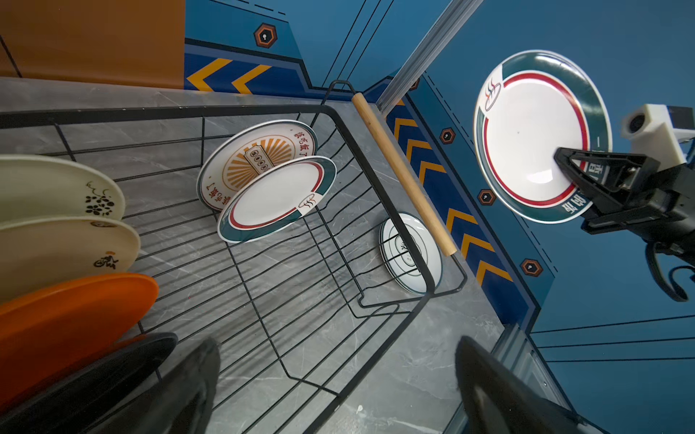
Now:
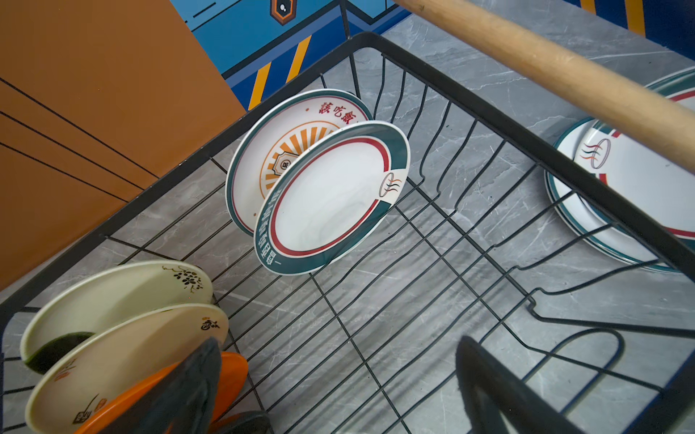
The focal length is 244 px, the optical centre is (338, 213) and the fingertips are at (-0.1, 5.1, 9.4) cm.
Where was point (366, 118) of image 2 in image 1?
[313, 152]
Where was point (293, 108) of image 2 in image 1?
[286, 124]
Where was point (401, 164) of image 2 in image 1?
[322, 191]
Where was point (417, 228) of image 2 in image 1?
[313, 237]
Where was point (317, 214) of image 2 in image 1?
[260, 202]
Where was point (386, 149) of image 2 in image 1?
[322, 177]
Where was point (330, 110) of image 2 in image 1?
[299, 137]
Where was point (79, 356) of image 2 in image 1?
out of view
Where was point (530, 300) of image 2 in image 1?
[361, 294]
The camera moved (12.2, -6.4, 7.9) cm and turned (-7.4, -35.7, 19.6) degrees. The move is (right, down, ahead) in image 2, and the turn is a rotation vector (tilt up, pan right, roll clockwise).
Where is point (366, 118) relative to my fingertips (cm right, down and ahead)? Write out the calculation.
In image 1: (313, 152)
Lens distortion: small
Corrected for the turn = (313, 152) rotated by (7.4, 35.7, -19.6) degrees = (446, 92)
Shift in x = 446 - 366 = 80 px
Pixels from centre = 446 - 338 = 108 px
Depth = (focal length * move right - pixels from centre * move ahead) / shift = (244 * 12.2 - 108 * 7.9) / 80 = (2976.8 - 853.2) / 80 = 2123.6 / 80 = 26.5 cm
Right of the camera: about 3.0 cm
Down from the camera: about -9.7 cm
Offset = (right, down, depth) - fingertips = (3.0, -9.7, 26.5) - (-0.1, 5.1, 9.4) = (3.1, -14.8, 17.1) cm
If I closed now, would that point be between the fingertips? no
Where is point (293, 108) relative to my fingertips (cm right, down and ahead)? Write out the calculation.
In image 1: (286, 124)
Lens distortion: small
Corrected for the turn = (286, 124) rotated by (7.4, 35.7, -19.6) degrees = (406, 80)
Shift in x = 406 - 293 = 113 px
Pixels from centre = 406 - 338 = 68 px
Depth = (focal length * move right - pixels from centre * move ahead) / shift = (244 * 12.2 - 68 * 7.9) / 113 = (2976.8 - 537.2) / 113 = 2439.6 / 113 = 21.6 cm
Right of the camera: about -4.0 cm
Down from the camera: about -8.7 cm
Offset = (right, down, depth) - fingertips = (-4.0, -8.7, 21.6) - (-0.1, 5.1, 9.4) = (-3.9, -13.8, 12.2) cm
If I closed now, would that point be between the fingertips? no
